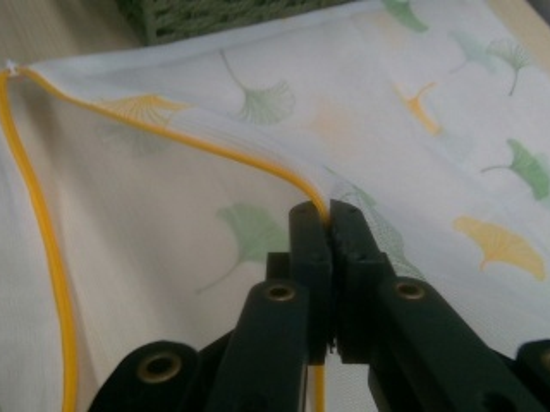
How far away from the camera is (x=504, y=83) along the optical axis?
322 millimetres

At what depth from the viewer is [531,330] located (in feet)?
0.766

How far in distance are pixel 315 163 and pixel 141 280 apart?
125 mm

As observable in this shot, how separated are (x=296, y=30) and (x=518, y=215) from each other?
0.218 m

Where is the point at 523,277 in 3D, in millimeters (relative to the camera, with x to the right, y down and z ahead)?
(169, 49, 247)

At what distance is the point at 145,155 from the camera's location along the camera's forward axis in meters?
0.221

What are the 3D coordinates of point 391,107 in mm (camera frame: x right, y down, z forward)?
(88, -75, 279)

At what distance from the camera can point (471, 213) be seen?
0.844 feet

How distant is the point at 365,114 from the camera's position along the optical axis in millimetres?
271

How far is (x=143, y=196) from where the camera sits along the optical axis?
21.1 centimetres

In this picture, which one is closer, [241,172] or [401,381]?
[401,381]

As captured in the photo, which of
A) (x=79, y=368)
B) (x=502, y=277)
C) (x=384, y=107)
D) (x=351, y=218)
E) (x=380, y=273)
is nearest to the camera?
(x=380, y=273)

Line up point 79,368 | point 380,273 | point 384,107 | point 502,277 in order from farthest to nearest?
point 384,107 > point 502,277 > point 79,368 > point 380,273

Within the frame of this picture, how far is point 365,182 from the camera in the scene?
0.247 metres

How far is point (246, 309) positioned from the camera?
2.60 inches

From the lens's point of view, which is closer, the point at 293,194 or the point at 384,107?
the point at 293,194

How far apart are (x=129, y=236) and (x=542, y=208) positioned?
0.290m

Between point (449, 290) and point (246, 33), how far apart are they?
0.227 metres

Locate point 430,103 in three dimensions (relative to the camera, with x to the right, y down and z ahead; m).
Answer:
(0.123, -0.081, 0.291)

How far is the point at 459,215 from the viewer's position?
0.836 ft

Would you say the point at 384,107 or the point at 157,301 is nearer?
the point at 157,301

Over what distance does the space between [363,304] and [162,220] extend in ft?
0.501

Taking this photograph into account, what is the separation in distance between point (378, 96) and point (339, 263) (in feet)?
0.751
